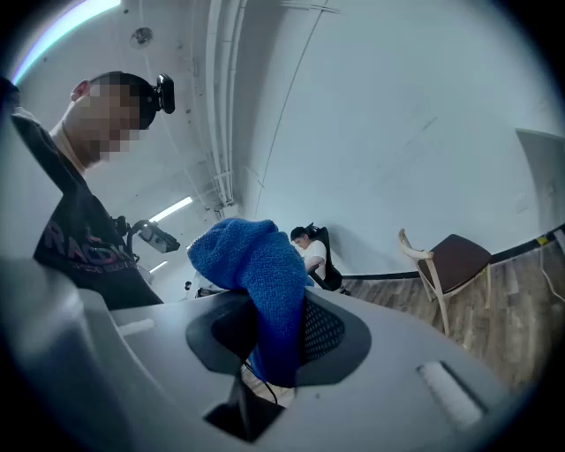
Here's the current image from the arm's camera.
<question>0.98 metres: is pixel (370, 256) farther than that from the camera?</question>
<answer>yep</answer>
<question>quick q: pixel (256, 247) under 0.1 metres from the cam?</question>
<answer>yep</answer>
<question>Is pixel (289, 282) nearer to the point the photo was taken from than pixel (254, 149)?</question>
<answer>yep</answer>
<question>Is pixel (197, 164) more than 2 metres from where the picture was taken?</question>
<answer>yep</answer>
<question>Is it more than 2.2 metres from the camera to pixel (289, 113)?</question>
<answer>nope</answer>
